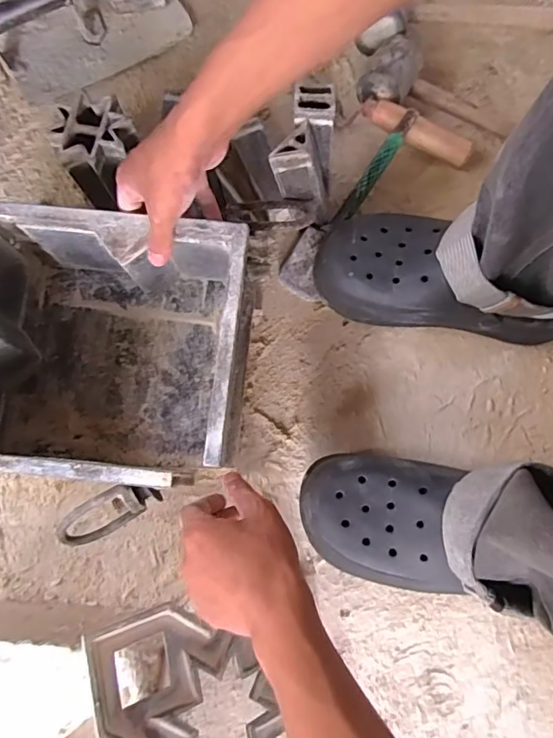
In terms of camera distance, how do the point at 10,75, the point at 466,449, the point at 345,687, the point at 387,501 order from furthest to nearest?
the point at 10,75 → the point at 466,449 → the point at 387,501 → the point at 345,687

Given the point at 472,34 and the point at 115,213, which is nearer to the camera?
the point at 115,213

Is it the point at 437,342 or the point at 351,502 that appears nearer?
the point at 351,502

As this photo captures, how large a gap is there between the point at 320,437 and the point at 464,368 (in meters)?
0.172

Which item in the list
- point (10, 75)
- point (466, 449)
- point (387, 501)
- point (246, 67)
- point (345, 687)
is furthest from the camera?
point (10, 75)

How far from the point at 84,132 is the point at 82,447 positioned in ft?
1.026

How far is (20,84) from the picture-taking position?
0.627 meters

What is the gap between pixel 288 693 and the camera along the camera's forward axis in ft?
0.882

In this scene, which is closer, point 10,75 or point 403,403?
point 403,403

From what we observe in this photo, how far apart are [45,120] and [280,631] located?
620 millimetres

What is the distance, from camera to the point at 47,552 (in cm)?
53.6

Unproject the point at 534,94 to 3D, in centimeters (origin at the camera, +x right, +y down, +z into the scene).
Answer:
(33.2, -35.2, 64.1)

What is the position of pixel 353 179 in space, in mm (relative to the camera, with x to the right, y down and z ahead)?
(94, -227, 607)

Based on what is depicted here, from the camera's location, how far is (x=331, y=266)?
501 millimetres

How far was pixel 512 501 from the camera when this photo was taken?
301 millimetres

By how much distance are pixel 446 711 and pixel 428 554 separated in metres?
0.175

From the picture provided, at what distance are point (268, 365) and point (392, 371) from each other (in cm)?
13.6

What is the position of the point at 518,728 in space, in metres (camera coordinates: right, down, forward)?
(0.232, 0.343, 0.485)

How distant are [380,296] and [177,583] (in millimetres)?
350

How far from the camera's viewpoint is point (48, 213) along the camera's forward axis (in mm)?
465

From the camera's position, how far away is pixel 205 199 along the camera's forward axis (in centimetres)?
47.9

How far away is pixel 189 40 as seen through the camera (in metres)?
0.643

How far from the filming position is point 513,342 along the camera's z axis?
1.785 ft
